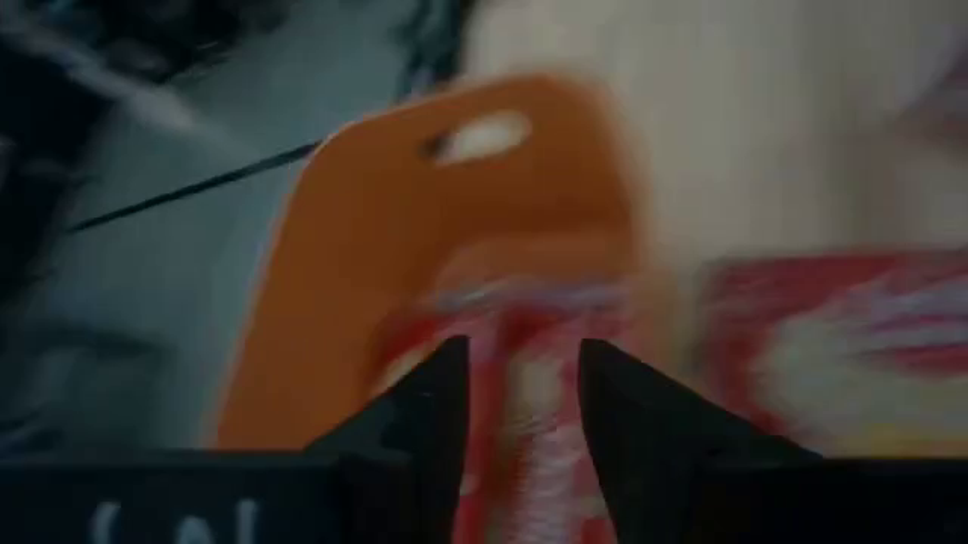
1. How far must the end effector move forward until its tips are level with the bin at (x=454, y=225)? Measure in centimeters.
I'd say 18.6 cm.
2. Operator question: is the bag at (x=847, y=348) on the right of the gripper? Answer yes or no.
yes
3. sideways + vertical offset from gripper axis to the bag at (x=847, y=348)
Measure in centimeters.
Move the gripper 13.1 cm right and 3.6 cm down.
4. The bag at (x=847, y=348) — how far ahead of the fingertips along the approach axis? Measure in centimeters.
7.3 cm.
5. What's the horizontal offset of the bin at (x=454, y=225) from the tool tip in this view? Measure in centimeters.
3.0 cm left, more or less.
